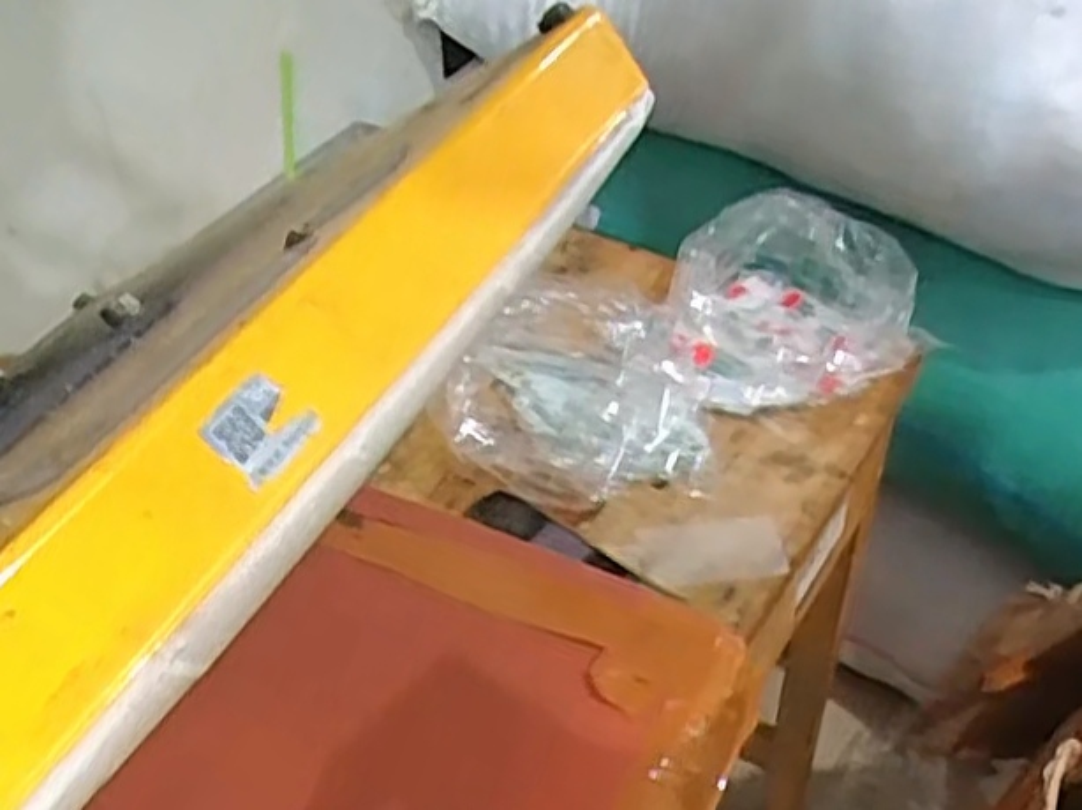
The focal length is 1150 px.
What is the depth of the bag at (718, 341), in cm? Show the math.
Endpoints: (448, 441), (913, 262)
True span: about 37.0 cm
Apparent span = sqrt((913 - 448)^2 + (441 - 262)^2) = 498 px
Distance = focal length * true span / apparent span = 1150 * 37.0 / 498 = 85.4 cm
